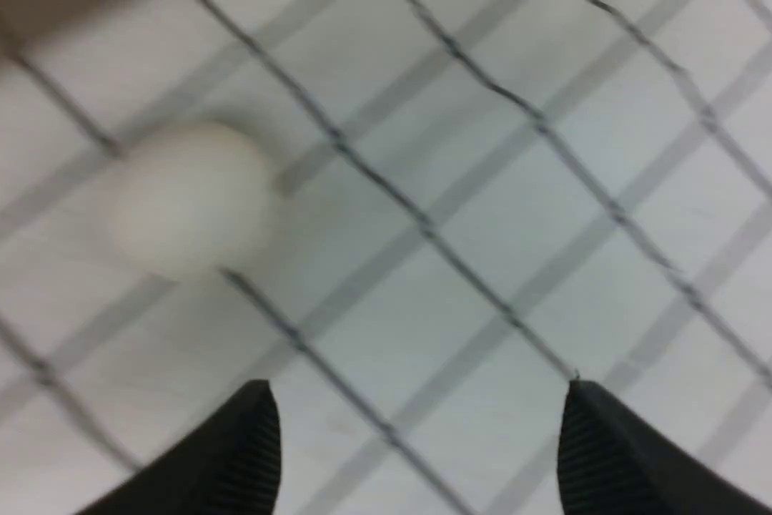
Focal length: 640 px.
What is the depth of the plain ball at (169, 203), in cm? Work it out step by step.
Physical span ~ 4.1 cm
Opposite edges: (111, 213), (273, 188)
Span in the image = sqrt((273 - 111)**2 + (213 - 188)**2) = 164 px
Depth = focal length * physical span / span in the image = 640 * 4.1 / 164 = 16.0 cm
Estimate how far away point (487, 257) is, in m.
0.192
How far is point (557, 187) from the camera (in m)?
0.201
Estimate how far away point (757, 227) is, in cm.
21.3
